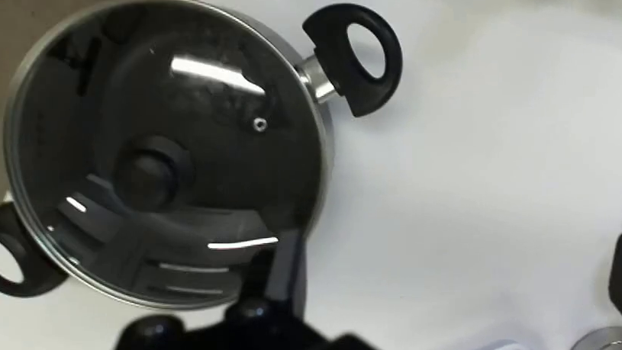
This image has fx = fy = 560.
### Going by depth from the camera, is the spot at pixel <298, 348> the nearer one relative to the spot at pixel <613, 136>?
yes

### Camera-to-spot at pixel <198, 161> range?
19.4 inches

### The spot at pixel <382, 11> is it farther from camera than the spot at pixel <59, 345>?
no

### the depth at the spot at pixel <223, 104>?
18.8 inches

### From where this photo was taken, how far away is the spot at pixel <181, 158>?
15.8 inches

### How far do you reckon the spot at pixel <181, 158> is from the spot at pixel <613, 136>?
15.0 inches

